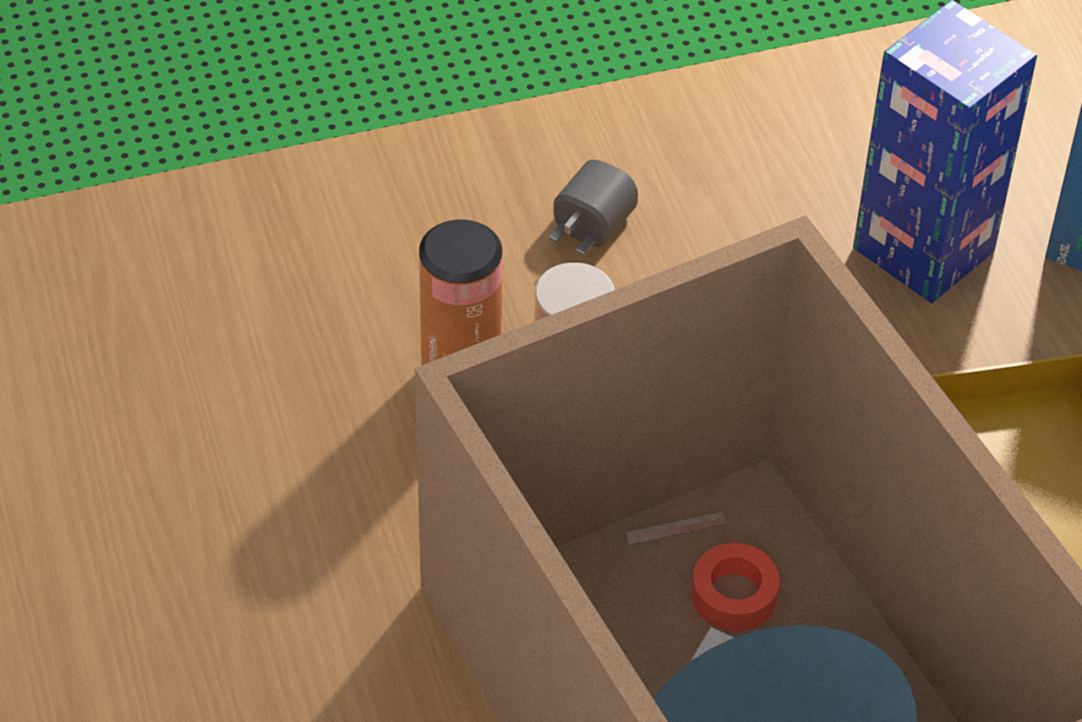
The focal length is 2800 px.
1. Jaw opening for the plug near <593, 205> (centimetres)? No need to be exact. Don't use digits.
Six centimetres
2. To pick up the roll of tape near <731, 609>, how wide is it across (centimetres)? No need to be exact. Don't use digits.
Five centimetres
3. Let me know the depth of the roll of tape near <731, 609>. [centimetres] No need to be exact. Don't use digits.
One hundred seventy-three centimetres
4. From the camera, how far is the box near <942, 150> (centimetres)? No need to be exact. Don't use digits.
One hundred eighty-two centimetres
